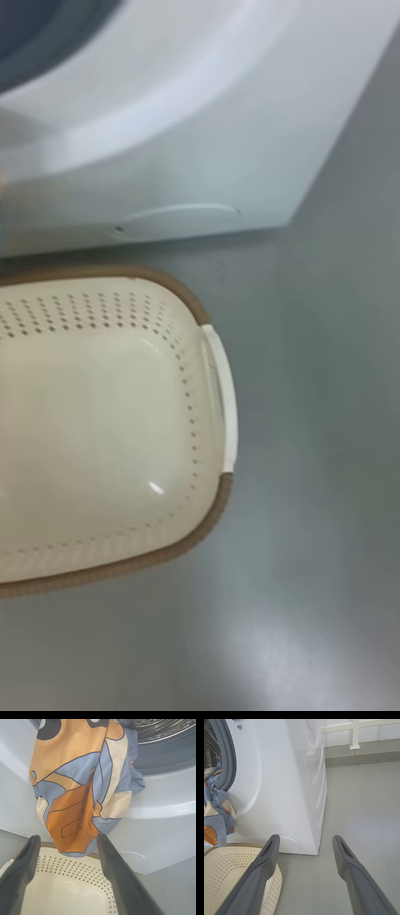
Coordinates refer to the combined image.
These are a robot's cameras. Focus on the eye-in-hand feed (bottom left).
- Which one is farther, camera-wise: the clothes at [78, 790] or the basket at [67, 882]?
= basket
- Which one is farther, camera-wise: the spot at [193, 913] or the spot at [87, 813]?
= spot at [193, 913]
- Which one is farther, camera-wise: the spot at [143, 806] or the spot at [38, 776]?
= spot at [143, 806]
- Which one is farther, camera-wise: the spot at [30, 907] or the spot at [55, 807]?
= spot at [30, 907]
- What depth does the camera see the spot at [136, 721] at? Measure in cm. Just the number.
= 47.6
